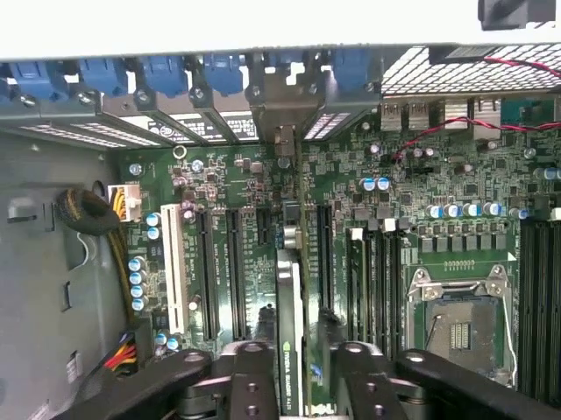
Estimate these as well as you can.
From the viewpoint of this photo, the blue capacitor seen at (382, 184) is 22.8 centimetres away.
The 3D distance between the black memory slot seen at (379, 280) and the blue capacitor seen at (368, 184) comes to 6.8 centimetres.
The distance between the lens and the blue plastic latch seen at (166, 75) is 10.9 centimetres.
